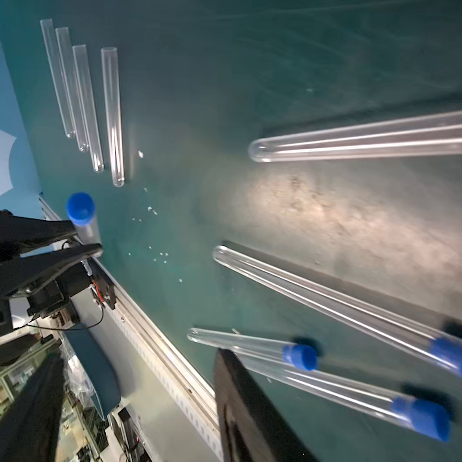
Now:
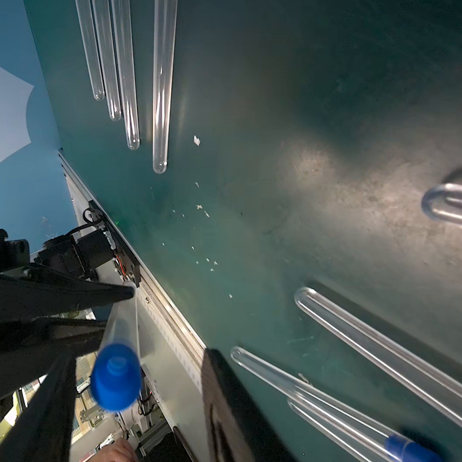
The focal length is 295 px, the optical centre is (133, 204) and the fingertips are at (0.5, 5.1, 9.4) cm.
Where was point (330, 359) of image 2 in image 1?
[245, 302]
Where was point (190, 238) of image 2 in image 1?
[147, 238]
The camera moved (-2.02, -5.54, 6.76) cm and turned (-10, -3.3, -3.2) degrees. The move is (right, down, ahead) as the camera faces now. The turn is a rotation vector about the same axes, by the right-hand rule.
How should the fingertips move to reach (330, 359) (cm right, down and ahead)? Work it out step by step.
Same point in image 1: (245, 302)
Lens distortion: small
With the camera's turn undone = (245, 302) rotated by (10, 3.3, 3.2) degrees = (255, 255)
Shift in y = 255 - 359 = -104 px
Pixels from centre = 255 - 204 = 51 px
Depth = (focal length * move down - pixels from centre * move ahead) / shift = (295 * (-5.54) - 51 * 6.76) / (-104) = (-1634.3 - 344.76) / (-104) = -1979.06 / (-104) = 19.0 cm
Right of the camera ~ 12.7 cm
Down from the camera ~ 9.4 cm
Offset = (right, down, depth) - fingertips = (12.7, 9.4, 19.0) - (0.5, 5.1, 9.4) = (12.2, 4.3, 9.6) cm
If I closed now, would that point be between the fingertips? no
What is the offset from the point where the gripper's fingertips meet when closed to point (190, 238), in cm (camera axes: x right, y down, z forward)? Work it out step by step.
Same point in image 1: (147, 238)
Lens distortion: small
With the camera's turn undone = (147, 238) rotated by (10, 3.3, 3.2) degrees = (164, 188)
Shift in y = 188 - 238 = -50 px
Pixels from centre = 188 - 204 = -16 px
Depth = (focal length * move down - pixels from centre * move ahead) / shift = (295 * (-5.54) - (-16) * 6.76) / (-50) = (-1634.3 - (-108.16)) / (-50) = -1526.14 / (-50) = 30.5 cm
Right of the camera ~ 5.9 cm
Down from the camera ~ 3.3 cm
Offset = (right, down, depth) - fingertips = (5.9, 3.3, 30.5) - (0.5, 5.1, 9.4) = (5.4, -1.8, 21.1) cm
If I closed now, would that point be between the fingertips? no
